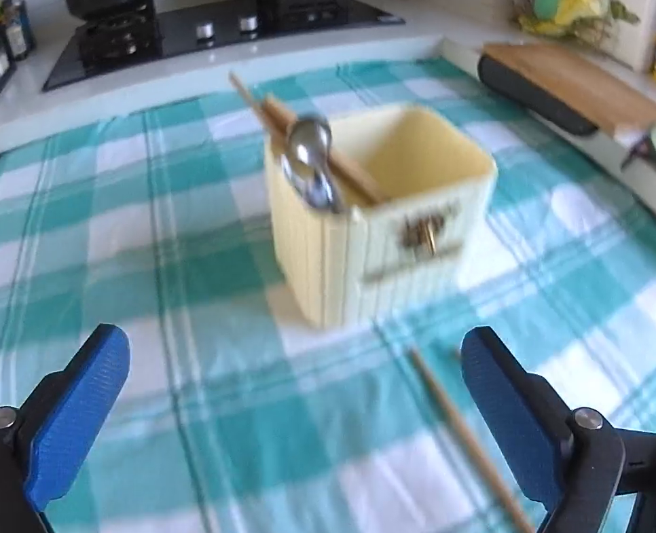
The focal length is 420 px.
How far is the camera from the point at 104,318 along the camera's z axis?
0.348 m

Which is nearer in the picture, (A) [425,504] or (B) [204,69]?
(A) [425,504]

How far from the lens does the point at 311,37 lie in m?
0.703

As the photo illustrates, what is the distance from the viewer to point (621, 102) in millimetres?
511

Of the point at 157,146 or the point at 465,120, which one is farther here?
the point at 465,120

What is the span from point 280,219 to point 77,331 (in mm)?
216

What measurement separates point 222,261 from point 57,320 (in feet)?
0.580

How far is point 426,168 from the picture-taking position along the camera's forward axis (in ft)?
1.248

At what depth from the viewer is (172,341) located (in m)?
0.338

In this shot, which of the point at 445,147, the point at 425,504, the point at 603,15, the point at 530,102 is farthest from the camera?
the point at 603,15

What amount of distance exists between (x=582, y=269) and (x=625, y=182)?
0.197m

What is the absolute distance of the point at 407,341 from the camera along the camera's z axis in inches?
13.55

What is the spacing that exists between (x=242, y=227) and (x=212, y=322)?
0.396 feet

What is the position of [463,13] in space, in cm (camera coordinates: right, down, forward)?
(36.5, -63.3, 89.6)

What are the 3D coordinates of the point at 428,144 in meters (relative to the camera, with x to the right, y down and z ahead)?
(0.095, -0.110, 0.369)

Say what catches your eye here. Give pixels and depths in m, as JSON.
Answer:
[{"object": "cream utensil holder", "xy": [378, 217], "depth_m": 0.267}]

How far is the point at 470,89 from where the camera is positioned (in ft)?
2.226

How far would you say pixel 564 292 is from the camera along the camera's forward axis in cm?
37.3
